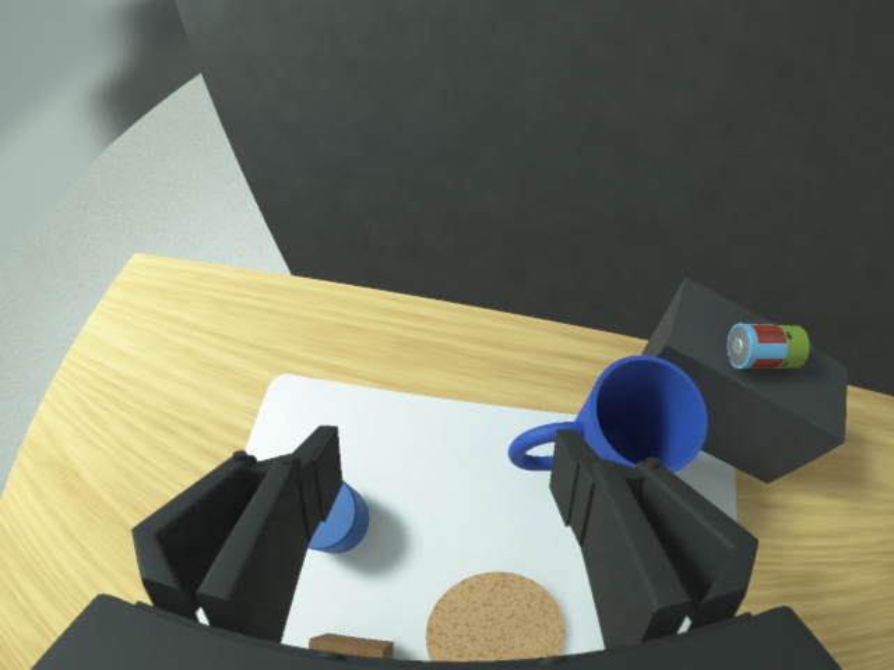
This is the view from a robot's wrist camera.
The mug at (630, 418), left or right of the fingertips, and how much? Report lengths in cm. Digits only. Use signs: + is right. 12.2
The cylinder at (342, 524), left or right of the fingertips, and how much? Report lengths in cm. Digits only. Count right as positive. -6.4
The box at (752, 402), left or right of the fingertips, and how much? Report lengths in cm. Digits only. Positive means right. 18.5
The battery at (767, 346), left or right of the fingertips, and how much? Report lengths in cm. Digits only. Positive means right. 17.8
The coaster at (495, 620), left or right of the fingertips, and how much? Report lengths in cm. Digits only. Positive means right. 3.0
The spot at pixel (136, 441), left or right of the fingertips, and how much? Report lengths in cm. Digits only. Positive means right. -28.9
